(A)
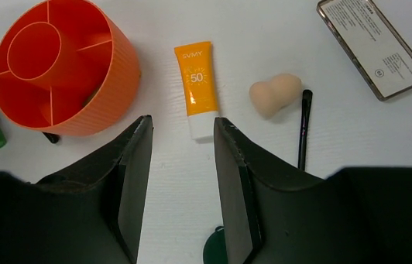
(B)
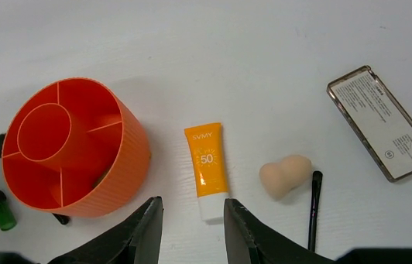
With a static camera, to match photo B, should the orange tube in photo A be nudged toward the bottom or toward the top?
toward the bottom

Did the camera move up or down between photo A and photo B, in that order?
up

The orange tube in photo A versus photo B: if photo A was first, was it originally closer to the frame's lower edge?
no

